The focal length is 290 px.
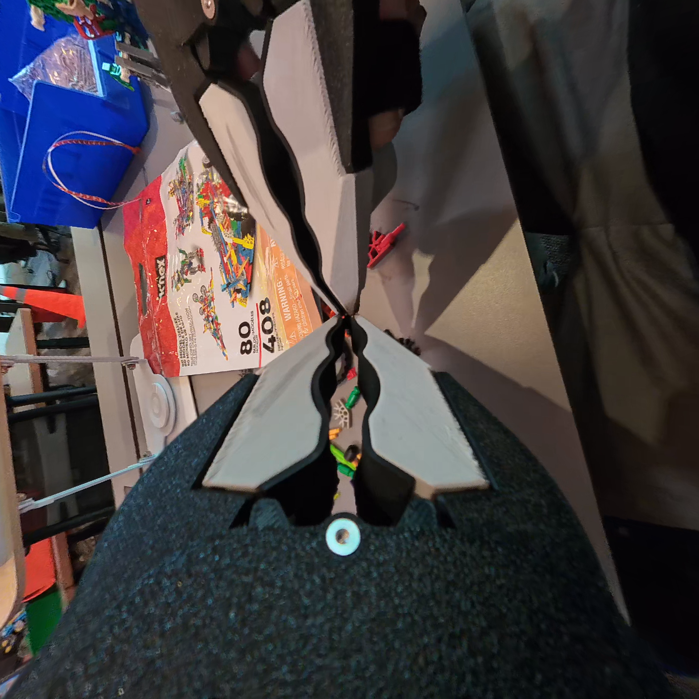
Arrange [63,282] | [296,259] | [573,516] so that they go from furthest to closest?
[63,282], [296,259], [573,516]

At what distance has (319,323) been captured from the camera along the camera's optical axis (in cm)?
21.4

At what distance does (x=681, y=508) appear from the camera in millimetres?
202

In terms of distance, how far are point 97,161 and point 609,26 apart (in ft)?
1.83

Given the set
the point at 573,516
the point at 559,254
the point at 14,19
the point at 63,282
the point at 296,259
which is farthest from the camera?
the point at 63,282

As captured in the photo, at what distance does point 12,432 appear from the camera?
1052 millimetres

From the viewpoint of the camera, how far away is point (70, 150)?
14.60 inches

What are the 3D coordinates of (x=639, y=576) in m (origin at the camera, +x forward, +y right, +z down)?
(0.246, 0.244, 0.190)

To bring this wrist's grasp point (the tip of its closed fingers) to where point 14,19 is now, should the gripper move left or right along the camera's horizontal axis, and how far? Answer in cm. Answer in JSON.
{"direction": "left", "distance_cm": 44.3}

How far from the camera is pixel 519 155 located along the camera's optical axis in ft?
0.78

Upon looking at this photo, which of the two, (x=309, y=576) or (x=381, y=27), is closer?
(x=309, y=576)

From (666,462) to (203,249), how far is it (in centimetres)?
42.9

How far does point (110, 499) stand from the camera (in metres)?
1.22

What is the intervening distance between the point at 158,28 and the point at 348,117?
0.266 ft

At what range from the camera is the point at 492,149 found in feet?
0.51

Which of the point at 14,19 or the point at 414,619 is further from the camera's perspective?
the point at 14,19

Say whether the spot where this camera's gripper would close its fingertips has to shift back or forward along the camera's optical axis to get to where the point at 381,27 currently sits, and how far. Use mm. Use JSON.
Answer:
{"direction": "back", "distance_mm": 61}

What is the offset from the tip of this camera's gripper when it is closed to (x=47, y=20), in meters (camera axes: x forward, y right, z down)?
(0.238, -0.402, -0.422)

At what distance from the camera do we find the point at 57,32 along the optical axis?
0.41 metres

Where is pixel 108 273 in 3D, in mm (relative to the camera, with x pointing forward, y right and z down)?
(504, -414, -131)

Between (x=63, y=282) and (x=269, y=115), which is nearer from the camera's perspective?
(x=269, y=115)

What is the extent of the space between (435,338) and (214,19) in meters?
0.16

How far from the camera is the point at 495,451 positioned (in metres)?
0.07

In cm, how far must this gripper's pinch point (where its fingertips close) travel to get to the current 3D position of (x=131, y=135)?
44.3

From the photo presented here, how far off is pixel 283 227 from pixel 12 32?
63.2cm

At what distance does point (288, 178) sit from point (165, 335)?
331 millimetres

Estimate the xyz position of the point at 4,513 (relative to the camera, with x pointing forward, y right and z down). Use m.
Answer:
(0.251, -0.296, 0.141)
